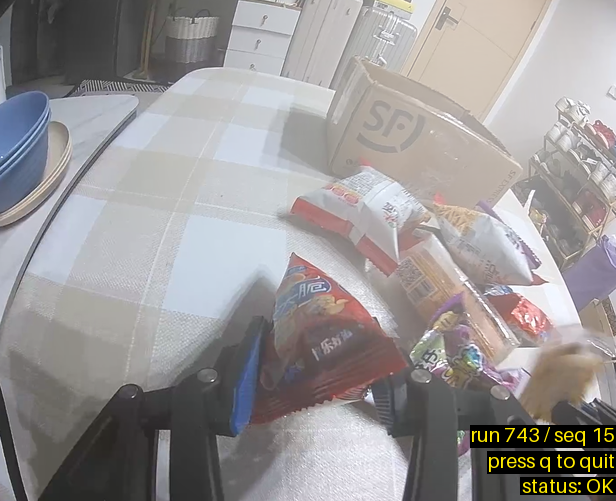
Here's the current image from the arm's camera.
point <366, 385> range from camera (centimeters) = 7.9
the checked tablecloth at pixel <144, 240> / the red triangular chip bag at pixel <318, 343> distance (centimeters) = 15.5
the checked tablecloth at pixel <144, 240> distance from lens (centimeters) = 17.4
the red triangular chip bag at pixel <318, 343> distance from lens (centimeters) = 8.7
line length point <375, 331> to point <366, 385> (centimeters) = 1.8
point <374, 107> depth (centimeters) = 22.6
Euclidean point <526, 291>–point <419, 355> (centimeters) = 31.8
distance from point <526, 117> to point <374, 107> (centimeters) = 306.2
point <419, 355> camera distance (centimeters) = 14.5
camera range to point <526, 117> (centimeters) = 192.4
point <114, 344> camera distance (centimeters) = 12.4
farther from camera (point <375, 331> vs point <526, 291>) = point <526, 291>
